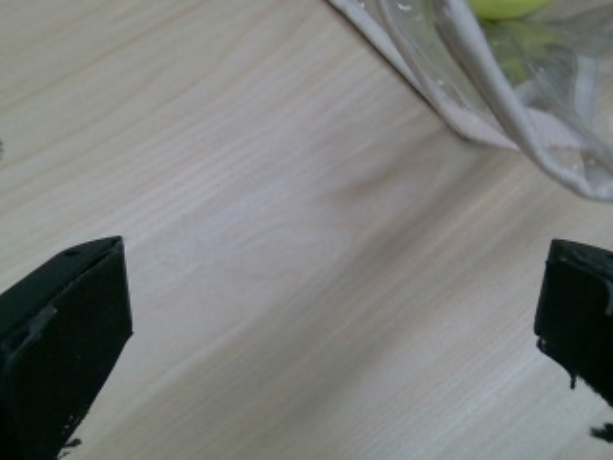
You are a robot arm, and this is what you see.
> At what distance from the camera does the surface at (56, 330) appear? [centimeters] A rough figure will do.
7 centimeters
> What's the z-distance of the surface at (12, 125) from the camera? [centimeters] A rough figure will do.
22 centimeters
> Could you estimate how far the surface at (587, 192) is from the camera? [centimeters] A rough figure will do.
11 centimeters
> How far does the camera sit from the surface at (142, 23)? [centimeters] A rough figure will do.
25 centimeters
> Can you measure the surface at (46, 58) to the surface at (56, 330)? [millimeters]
237 millimeters
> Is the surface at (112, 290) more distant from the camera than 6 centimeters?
yep
